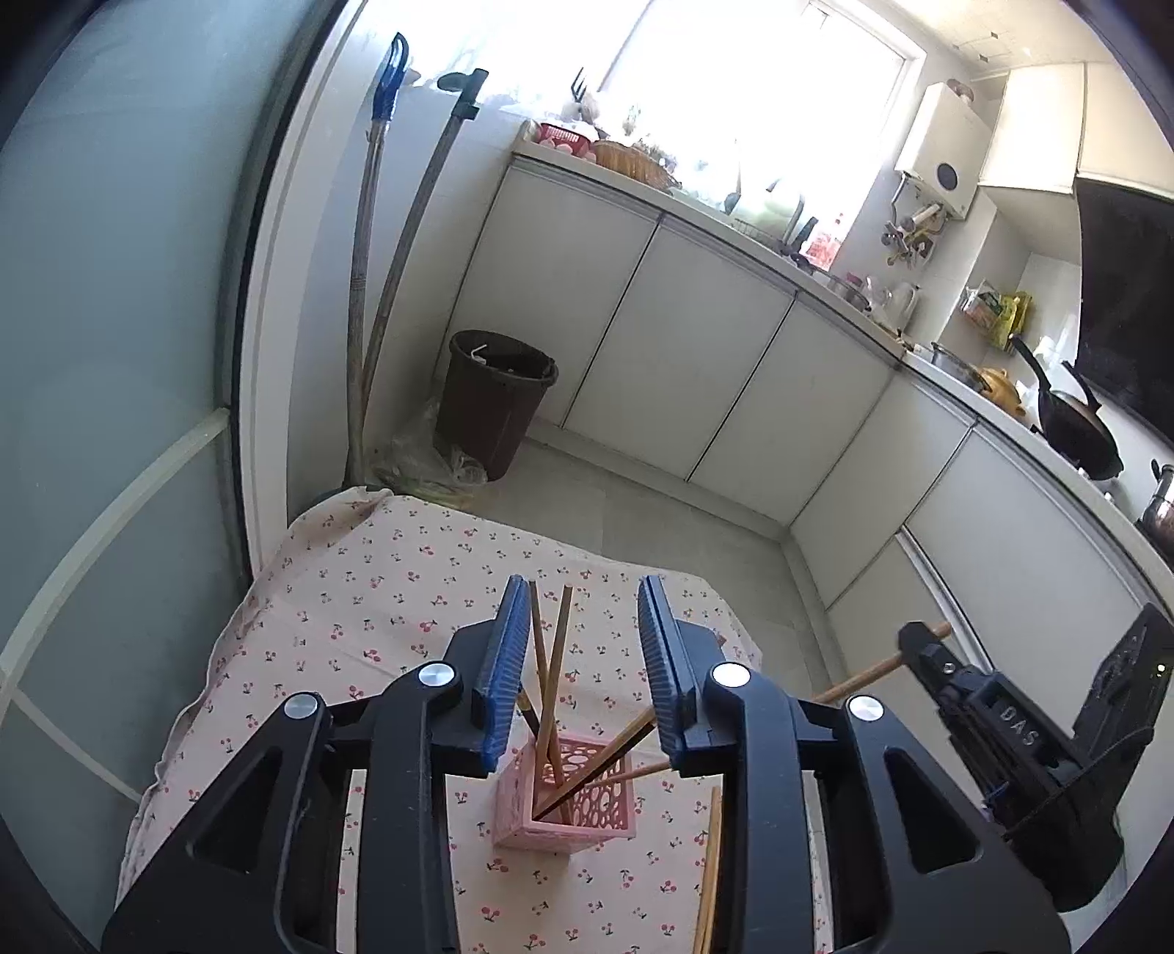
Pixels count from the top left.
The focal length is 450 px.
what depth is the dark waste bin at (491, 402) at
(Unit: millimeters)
around 935 millimeters
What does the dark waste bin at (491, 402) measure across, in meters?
around 0.216 meters
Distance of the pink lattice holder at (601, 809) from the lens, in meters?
around 0.268 meters
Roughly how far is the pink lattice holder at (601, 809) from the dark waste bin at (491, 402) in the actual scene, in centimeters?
around 80.9 centimeters
